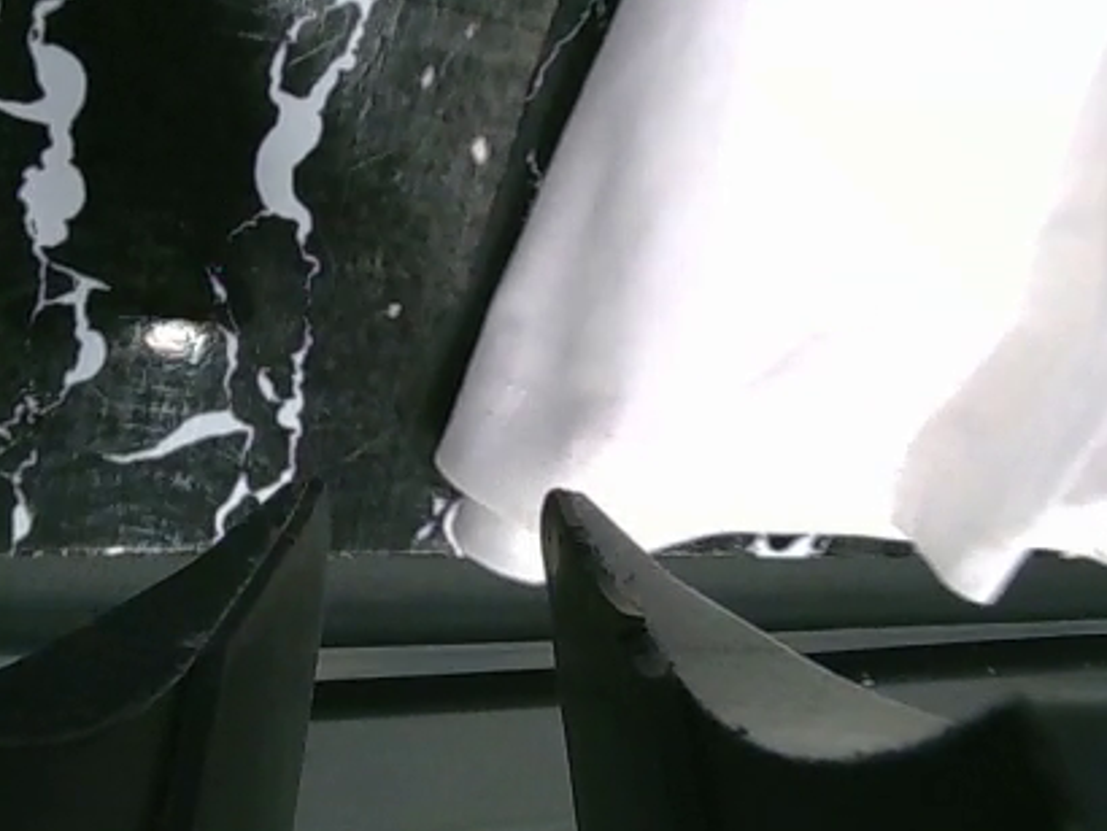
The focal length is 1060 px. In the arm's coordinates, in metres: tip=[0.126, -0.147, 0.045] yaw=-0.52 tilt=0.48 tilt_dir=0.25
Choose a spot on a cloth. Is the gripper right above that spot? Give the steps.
Cloth: at (913, 233)
Spot straight below the gripper: (354, 382)
Gap right in the image ≈ 0.116 m
Gap up in the image ≈ 0.013 m
Image right, in the arm's axes = (cos(yaw), sin(yaw)) = (cos(-0.52), sin(-0.52)) = (0.868, -0.497)
Image up, in the arm's axes = (-sin(yaw), cos(yaw)) = (0.497, 0.868)
Move = gap right * image right + gap up * image up = 0.116 * (0.868, -0.497) + 0.013 * (0.497, 0.868) = (0.107, -0.046) m
Target = tip + move = (0.126, -0.147) + (0.107, -0.046) = (0.233, -0.193) m
Length of the move = sqrt(0.107^2 + (-0.046)^2) = 0.116 m
Lined up (within 0.02 m)? 0.116 >= 0.02, so no
